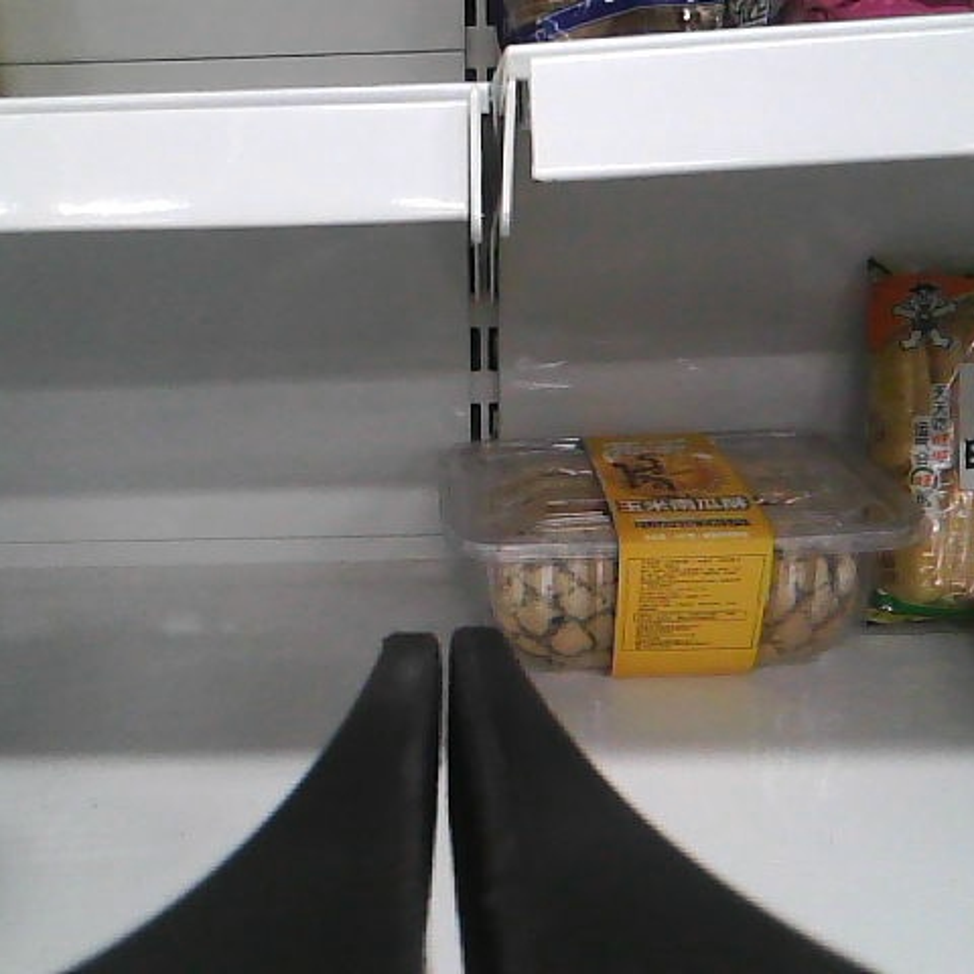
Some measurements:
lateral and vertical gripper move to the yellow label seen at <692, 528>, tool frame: 128 millimetres to the right, 138 millimetres down.
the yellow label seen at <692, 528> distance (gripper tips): 387 millimetres.
